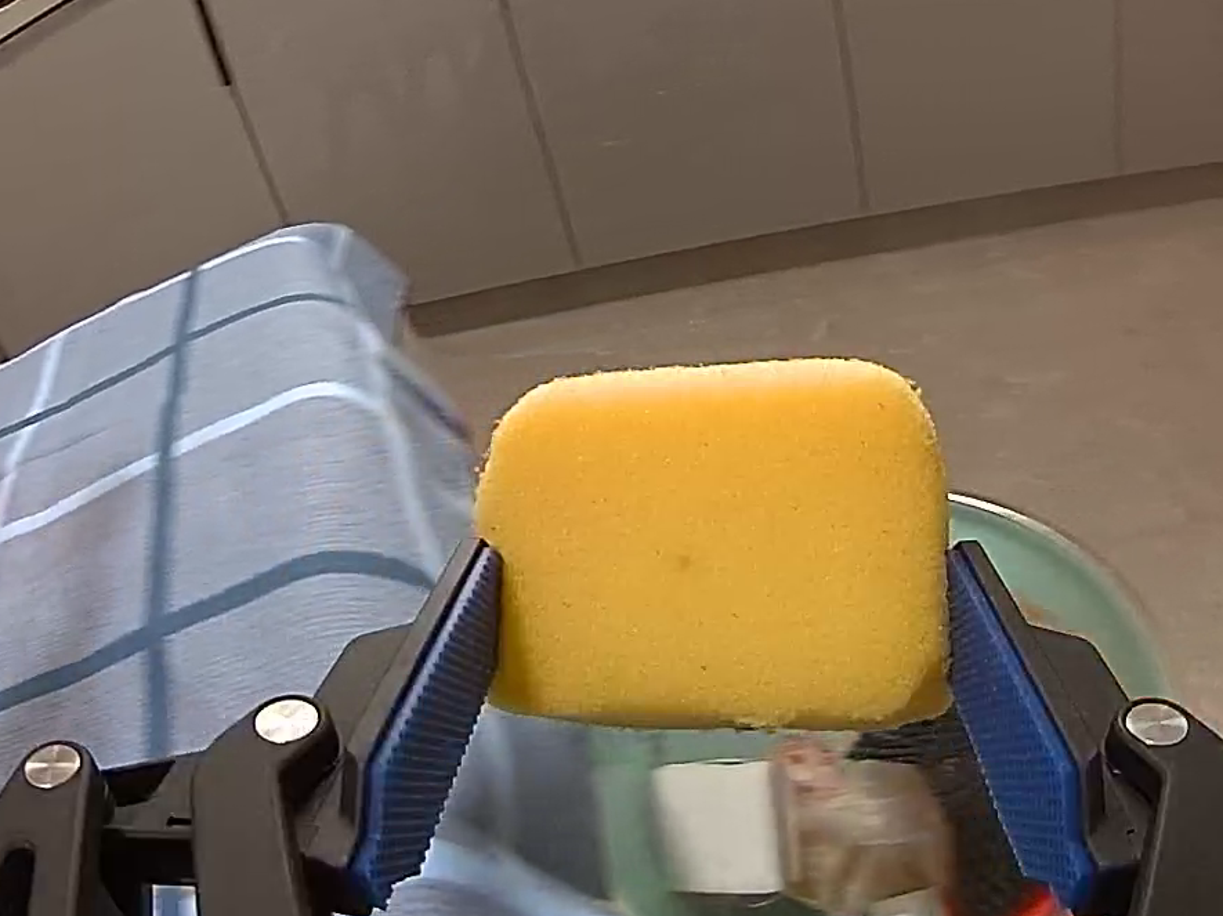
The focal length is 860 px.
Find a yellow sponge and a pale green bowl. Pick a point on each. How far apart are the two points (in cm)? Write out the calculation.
Yellow sponge: at (713, 536), depth ≈ 11.6 cm
Pale green bowl: at (1073, 598), depth ≈ 30.9 cm
Difference in the image plane ≈ 16.2 cm
Depth difference = 30.9 − 11.6 = 19.3 cm
Distance = √(difference in the image plane² + depth difference²) = √(16.2² + 19.3²) = 25.2 cm
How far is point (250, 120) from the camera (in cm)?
108.4
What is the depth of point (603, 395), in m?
0.124
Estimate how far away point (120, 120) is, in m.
1.057
